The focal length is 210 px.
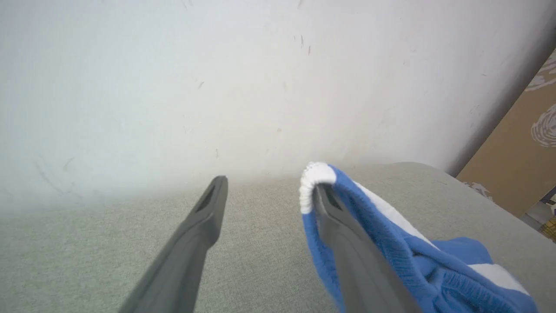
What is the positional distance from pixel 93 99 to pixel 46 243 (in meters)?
0.19

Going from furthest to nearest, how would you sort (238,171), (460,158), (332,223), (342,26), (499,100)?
(460,158), (499,100), (238,171), (342,26), (332,223)

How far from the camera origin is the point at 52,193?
34.1 centimetres

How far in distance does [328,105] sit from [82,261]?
436 mm

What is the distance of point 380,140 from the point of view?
22.90 inches

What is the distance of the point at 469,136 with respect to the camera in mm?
768

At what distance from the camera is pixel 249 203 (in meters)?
0.32

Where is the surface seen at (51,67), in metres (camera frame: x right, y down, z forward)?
(-0.283, -0.106, 0.257)

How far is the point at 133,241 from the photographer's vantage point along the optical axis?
0.23 metres

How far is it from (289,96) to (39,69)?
1.165 feet

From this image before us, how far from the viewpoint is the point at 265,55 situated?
34.7 cm

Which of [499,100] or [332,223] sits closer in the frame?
[332,223]

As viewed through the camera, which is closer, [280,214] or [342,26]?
[280,214]

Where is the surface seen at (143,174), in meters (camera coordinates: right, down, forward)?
(-0.238, 0.042, 0.384)

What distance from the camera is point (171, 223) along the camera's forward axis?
0.848 ft

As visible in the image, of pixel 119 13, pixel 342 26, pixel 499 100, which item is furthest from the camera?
pixel 499 100

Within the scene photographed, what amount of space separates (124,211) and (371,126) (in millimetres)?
521

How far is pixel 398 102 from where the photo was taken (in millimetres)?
524

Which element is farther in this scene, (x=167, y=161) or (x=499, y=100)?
(x=499, y=100)

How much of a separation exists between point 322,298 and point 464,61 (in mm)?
653

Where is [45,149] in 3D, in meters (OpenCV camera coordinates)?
(-0.340, -0.003, 0.303)

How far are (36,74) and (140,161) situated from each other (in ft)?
0.58

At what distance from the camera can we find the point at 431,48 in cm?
46.5
